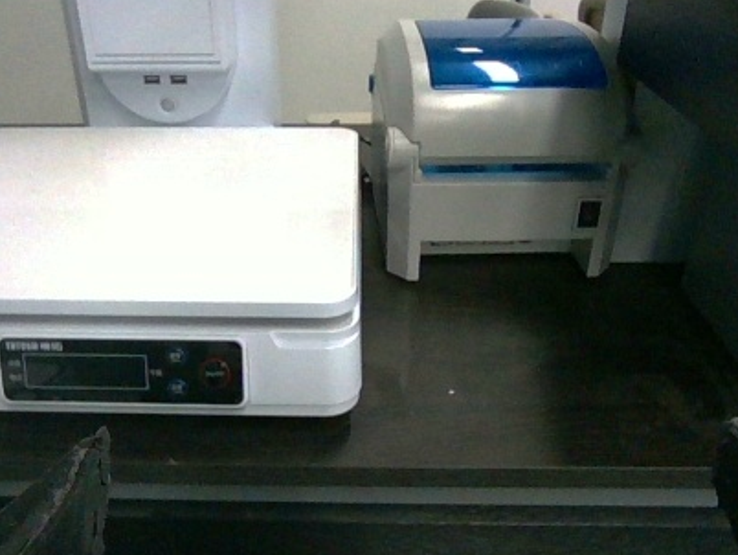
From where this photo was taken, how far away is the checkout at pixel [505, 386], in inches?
18.6
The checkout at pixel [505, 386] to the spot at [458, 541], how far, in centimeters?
10.1
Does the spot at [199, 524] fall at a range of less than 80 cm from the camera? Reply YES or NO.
YES
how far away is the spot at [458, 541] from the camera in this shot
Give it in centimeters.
42.9
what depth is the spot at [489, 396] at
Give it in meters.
0.465
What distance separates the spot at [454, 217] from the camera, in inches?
22.1
